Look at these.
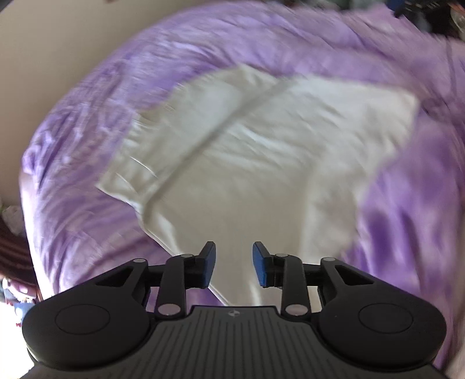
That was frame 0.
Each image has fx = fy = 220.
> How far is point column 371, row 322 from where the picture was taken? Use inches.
1.8 in
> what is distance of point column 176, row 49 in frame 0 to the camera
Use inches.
28.3 in
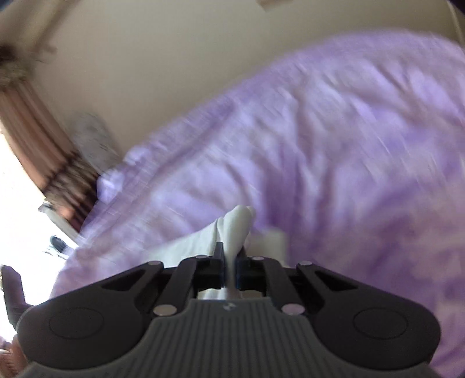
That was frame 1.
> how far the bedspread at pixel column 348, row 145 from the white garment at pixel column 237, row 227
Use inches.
9.5 in
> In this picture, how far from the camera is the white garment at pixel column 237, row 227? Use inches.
4.9 in
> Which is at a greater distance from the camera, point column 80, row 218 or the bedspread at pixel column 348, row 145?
point column 80, row 218
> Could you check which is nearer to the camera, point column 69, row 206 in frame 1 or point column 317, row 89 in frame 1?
point column 317, row 89 in frame 1
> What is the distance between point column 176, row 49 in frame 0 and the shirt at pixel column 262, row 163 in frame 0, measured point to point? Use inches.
27.5 in
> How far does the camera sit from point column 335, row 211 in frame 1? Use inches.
9.3 in
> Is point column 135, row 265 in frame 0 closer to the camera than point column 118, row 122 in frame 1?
yes
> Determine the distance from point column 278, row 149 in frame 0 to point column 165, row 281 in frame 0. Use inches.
13.1 in
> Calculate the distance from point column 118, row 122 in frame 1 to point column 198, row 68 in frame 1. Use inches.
34.0 in
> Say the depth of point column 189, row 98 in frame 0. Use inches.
21.0 in
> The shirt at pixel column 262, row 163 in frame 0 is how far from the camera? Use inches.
14.5 in
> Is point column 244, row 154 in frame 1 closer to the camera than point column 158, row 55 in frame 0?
yes
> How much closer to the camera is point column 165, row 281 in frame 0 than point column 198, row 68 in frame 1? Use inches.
54.3 in
